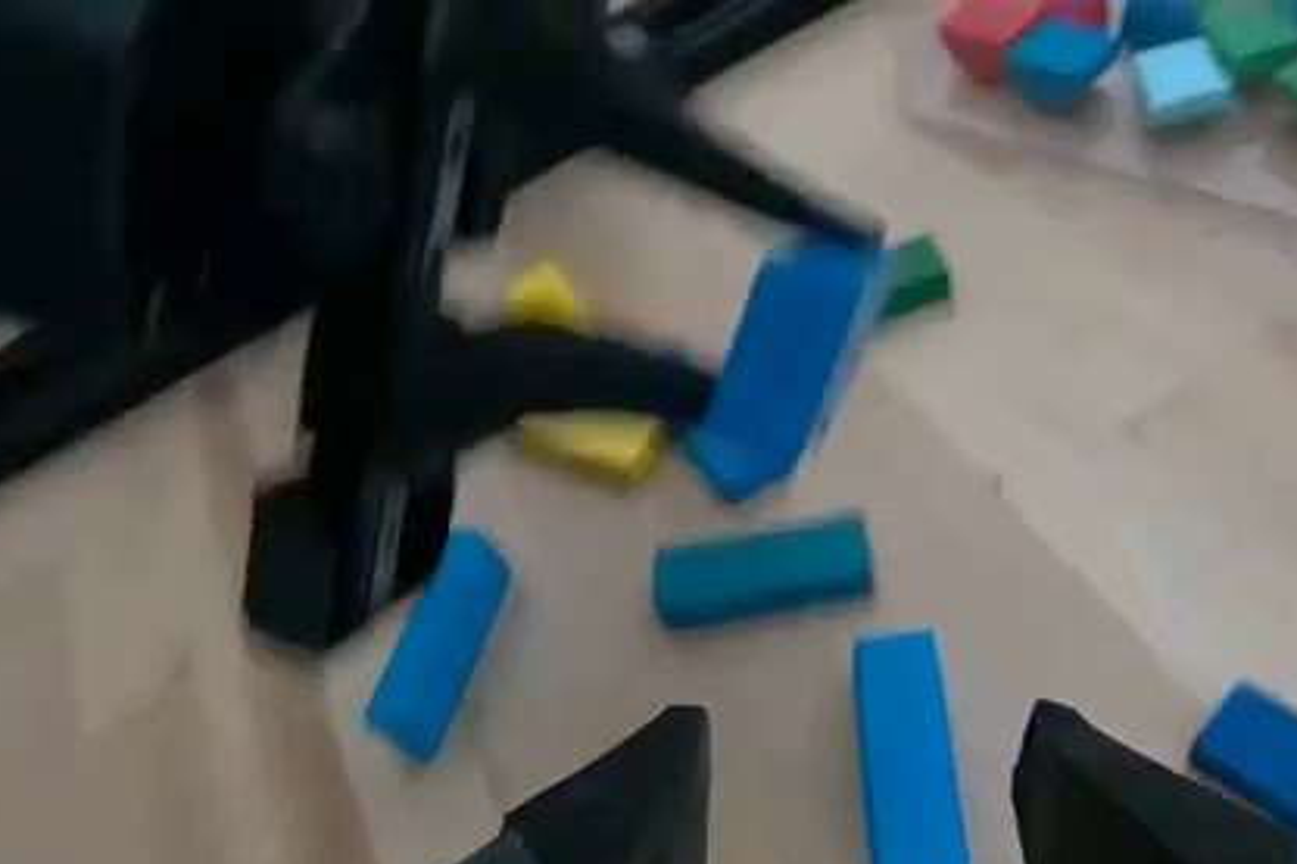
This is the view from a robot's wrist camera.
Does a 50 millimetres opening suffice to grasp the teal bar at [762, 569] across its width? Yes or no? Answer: Yes
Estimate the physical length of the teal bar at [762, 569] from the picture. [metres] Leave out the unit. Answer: 0.073
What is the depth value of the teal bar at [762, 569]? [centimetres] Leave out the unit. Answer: 32.8
